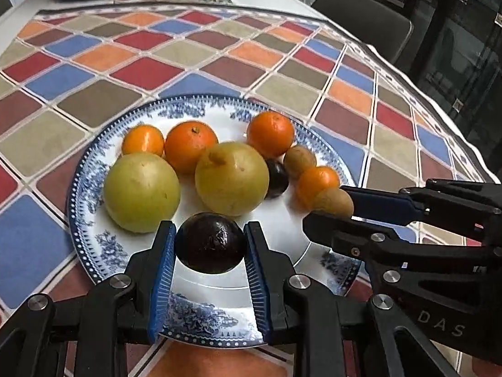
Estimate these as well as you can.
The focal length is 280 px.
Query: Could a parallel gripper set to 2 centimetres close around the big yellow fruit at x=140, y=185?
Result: no
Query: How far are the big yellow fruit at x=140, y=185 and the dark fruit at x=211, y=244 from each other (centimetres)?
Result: 6.6
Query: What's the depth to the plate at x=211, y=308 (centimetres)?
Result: 13.8
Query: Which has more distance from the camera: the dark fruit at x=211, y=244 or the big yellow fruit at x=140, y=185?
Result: big yellow fruit
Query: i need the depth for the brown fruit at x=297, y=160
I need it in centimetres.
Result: 20.8
